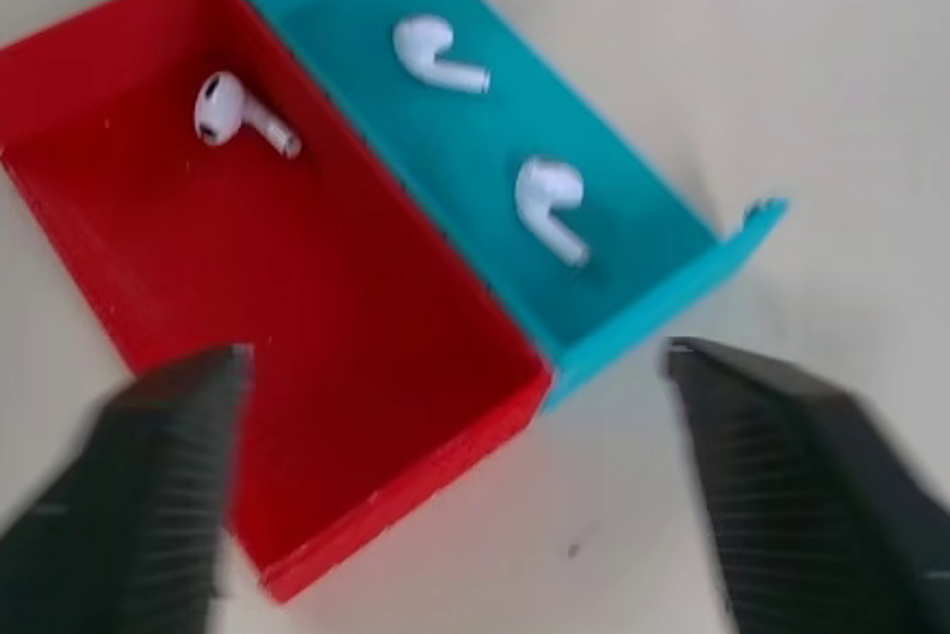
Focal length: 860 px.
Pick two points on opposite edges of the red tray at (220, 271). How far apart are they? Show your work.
Actual span ≈ 9.1 cm
Endpoints: (113, 340), (385, 168)
Span in pixels = √((385 − 113)² + (340 − 168)²) = 322 px
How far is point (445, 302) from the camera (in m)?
0.239
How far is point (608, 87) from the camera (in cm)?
30.5
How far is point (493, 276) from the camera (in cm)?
22.1
